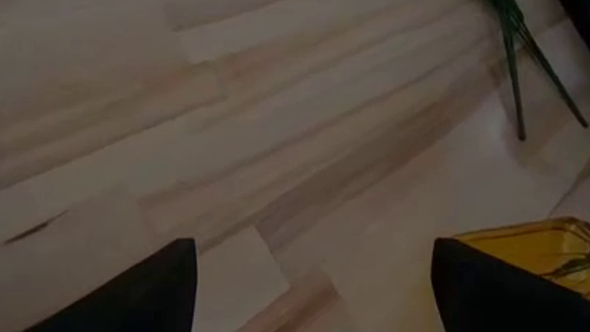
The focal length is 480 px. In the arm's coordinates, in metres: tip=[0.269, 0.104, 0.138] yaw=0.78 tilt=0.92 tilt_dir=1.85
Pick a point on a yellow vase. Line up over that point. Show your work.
Yellow vase: pixel (549, 256)
Spot straight below the gripper: (134, 326)
Offset right in the image ≈ 0.208 m
Offset up in the image ≈ 0.042 m
Image right, in the arm's axes = (cos(yaw), sin(yaw)) = (cos(0.78), sin(0.78)) = (0.711, 0.703)
Image up, in the arm's axes = (-sin(yaw), cos(yaw)) = (-0.703, 0.711)
Move = offset right × image right + offset up × image up = 0.208 × (0.711, 0.703) + 0.042 × (-0.703, 0.711) = (0.118, 0.176) m
Goal = tip + move = (0.269, 0.104) + (0.118, 0.176) = (0.387, 0.280) m
Distance to move = √(0.118² + 0.176²) = 0.212 m
Lined up to begin with (within 0.02 m)? 0.212 ≥ 0.02, so no
